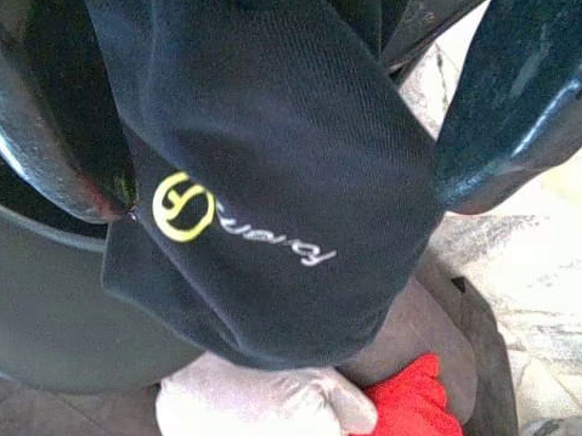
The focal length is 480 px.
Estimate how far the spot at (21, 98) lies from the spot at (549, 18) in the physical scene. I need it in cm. 6.9 cm
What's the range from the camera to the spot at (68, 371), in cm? 31.7 cm
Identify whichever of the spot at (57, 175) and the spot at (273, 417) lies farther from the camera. the spot at (273, 417)
